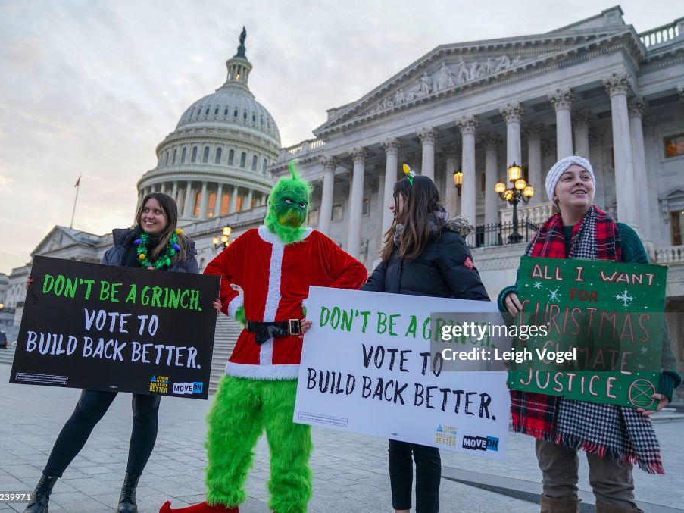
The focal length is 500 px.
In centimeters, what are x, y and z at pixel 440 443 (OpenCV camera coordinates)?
(66, 125, 331)

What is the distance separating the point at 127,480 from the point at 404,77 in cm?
3377

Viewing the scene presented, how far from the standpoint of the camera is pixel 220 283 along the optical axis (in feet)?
13.6

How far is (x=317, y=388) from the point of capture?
11.9ft

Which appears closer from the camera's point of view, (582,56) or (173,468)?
(173,468)

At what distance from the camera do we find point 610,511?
2.57 metres

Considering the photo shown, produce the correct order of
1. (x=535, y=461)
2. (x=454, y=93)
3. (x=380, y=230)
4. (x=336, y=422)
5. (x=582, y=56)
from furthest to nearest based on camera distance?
1. (x=380, y=230)
2. (x=454, y=93)
3. (x=582, y=56)
4. (x=535, y=461)
5. (x=336, y=422)

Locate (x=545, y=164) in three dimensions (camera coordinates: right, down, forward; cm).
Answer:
(1276, -581, 3100)

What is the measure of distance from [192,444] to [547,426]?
18.9 ft

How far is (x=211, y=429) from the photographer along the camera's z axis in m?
3.63

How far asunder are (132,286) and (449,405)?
2.74 meters

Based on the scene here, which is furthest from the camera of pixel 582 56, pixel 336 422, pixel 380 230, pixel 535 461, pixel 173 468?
pixel 380 230

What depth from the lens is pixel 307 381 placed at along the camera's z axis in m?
3.65

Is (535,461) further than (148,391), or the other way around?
(535,461)

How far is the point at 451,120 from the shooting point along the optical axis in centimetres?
3085

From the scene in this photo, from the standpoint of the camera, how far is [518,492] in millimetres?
5185

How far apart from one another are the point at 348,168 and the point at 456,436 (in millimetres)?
36299

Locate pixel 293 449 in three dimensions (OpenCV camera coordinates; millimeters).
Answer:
(-339, 1355, 3508)

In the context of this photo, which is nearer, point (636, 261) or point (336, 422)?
point (636, 261)

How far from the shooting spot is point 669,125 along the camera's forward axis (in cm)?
2722

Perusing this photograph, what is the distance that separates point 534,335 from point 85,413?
3.42 m

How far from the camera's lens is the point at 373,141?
3511 centimetres

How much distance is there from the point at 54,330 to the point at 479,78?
29472 mm
